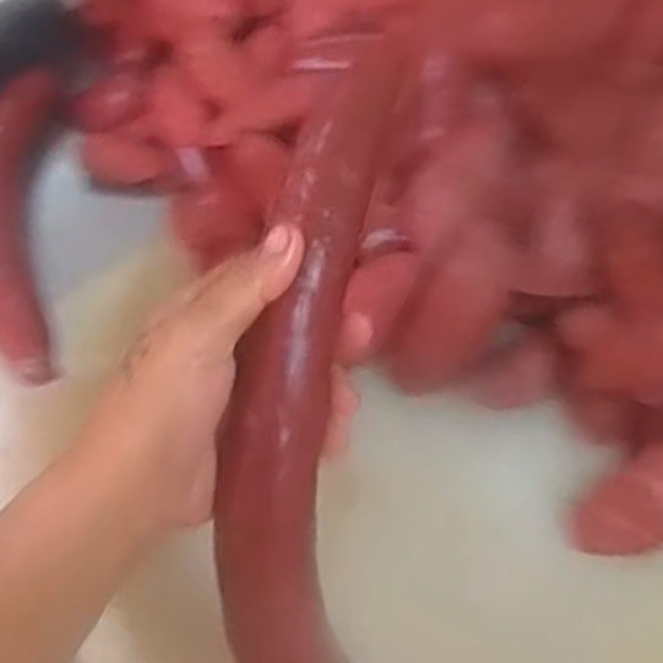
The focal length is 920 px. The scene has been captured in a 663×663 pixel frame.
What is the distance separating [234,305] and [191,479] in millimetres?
64

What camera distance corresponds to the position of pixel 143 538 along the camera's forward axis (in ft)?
1.102

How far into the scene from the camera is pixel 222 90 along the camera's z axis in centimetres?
59.0

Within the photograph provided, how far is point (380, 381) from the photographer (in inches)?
20.28

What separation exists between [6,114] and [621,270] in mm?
401

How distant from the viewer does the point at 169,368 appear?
0.324 metres

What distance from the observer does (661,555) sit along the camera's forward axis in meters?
0.478

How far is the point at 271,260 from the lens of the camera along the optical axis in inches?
13.25

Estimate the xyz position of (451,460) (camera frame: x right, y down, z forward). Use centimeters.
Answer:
(6.0, 6.4, 50.5)

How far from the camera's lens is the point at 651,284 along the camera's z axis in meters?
0.493

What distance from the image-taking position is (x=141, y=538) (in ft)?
1.101

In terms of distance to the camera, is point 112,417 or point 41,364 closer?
point 112,417

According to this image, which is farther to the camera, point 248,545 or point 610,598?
point 610,598

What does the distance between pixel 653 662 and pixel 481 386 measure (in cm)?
14.4

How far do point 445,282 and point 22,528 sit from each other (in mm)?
264

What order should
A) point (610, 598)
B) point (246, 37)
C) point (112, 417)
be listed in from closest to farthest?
point (112, 417) < point (610, 598) < point (246, 37)

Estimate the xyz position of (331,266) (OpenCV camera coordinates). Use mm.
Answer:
(-1, -26, 360)

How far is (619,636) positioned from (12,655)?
279 millimetres

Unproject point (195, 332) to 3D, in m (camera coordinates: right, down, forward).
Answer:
(-0.049, 0.000, 0.327)

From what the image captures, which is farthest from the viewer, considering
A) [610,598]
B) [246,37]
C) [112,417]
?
[246,37]

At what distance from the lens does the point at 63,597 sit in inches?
12.92

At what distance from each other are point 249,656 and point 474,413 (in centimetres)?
20.3
